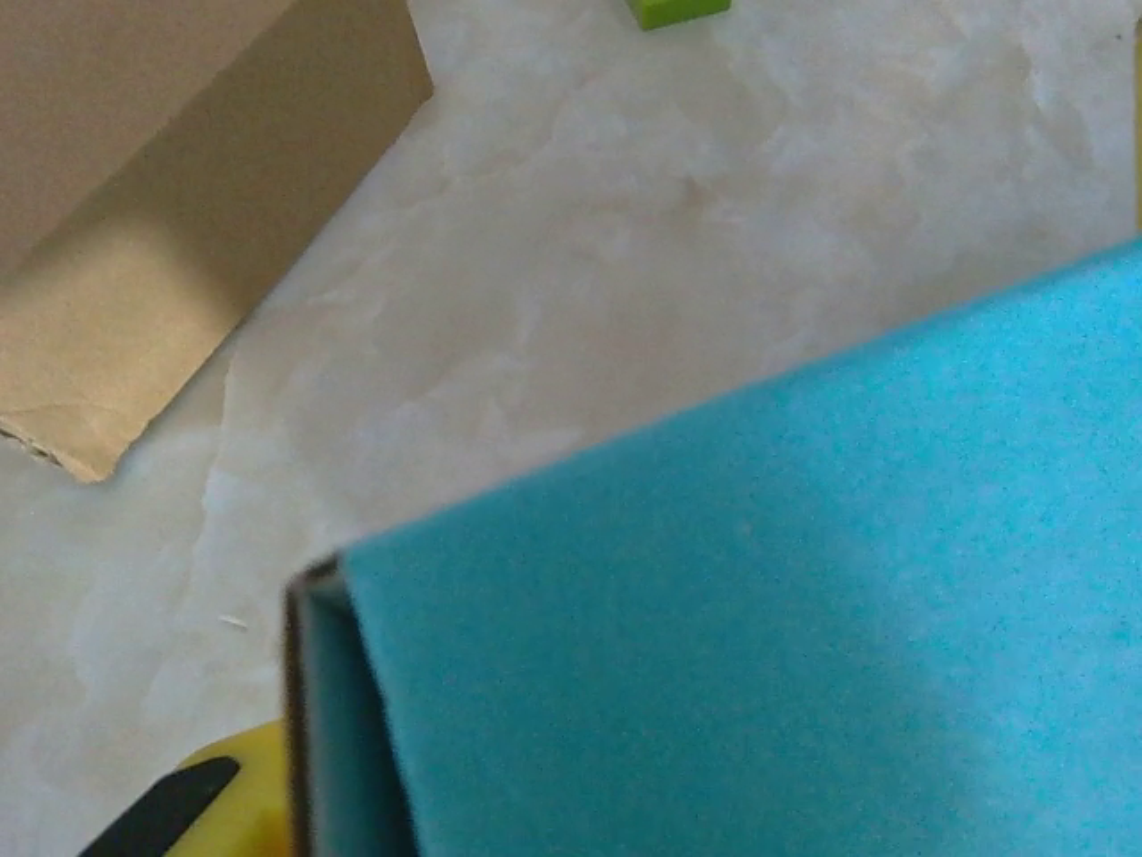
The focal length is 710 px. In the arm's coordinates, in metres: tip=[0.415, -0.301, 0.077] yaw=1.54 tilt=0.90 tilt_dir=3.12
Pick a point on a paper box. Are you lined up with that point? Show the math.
Paper box: pixel (184, 138)
Spot straight below the gripper: (567, 717)
Gap right in the image ≈ -0.083 m
Gap up in the image ≈ 0.113 m
Image right, in the arm's axes = (cos(yaw), sin(yaw)) = (cos(1.54), sin(1.54)) = (0.031, 1.000)
Image up, in the arm's axes = (-sin(yaw), cos(yaw)) = (-1.000, 0.031)
Move = gap right × image right + gap up × image up = -0.083 × (0.031, 1.000) + 0.113 × (-1.000, 0.031) = (-0.116, -0.079) m
Goal = tip + move = (0.415, -0.301) + (-0.116, -0.079) = (0.299, -0.380) m
Length of the move = √((-0.116)² + (-0.079)²) = 0.140 m
Lined up (within 0.02 m)? 0.140 ≥ 0.02, so no
